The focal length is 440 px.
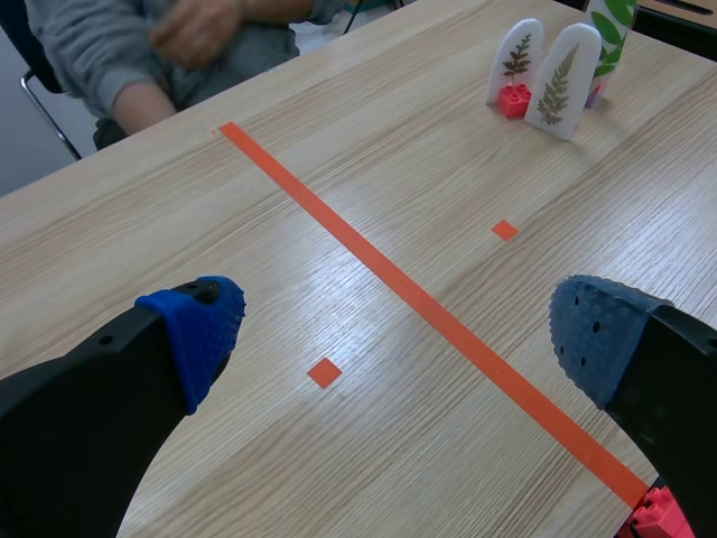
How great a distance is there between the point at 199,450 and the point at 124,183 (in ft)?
1.036

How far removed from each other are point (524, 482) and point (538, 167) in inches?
12.21

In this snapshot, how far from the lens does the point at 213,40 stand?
0.635 metres

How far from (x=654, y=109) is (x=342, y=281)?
0.415 metres

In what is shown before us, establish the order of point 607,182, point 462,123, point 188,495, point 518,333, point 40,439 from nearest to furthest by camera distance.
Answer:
point 40,439
point 188,495
point 518,333
point 607,182
point 462,123

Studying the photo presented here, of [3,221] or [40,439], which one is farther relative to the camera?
[3,221]

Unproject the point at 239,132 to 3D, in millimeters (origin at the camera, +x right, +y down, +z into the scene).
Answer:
(-146, -172, 519)

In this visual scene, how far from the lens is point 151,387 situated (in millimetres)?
85

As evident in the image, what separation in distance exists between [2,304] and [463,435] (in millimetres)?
425

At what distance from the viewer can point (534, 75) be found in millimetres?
485

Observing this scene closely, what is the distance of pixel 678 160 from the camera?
17.75 inches

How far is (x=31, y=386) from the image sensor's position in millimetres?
63

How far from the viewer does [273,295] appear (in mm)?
393

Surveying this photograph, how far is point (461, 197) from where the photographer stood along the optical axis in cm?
44.3

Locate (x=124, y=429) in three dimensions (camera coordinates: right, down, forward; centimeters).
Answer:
(-4.3, 2.7, 7.9)

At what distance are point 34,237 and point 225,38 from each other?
0.393 metres

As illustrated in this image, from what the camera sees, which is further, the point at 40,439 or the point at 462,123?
the point at 462,123

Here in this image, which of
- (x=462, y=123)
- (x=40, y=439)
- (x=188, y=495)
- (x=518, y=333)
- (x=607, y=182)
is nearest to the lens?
(x=40, y=439)

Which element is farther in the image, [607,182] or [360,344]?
[607,182]

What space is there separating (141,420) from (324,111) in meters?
0.503

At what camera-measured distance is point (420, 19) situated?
634 mm

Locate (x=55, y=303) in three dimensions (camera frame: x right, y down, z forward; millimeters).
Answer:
(-283, 23, 402)

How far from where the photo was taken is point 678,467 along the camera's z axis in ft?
0.269
